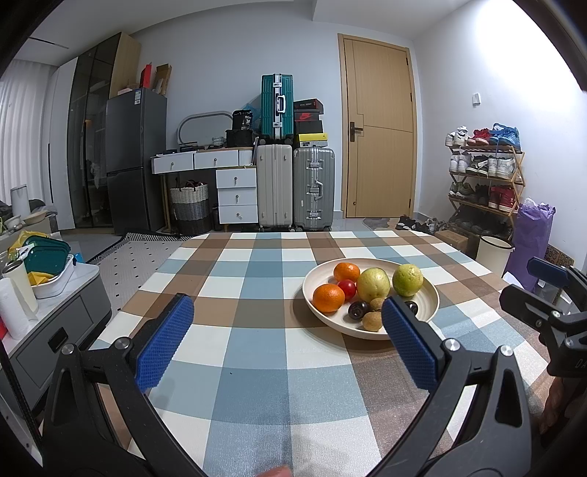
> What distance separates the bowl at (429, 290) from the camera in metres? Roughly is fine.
0.3
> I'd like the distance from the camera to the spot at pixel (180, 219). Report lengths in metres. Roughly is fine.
1.9
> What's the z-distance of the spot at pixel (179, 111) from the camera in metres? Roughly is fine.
2.0
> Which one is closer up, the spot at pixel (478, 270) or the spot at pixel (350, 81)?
spot at pixel (478, 270)
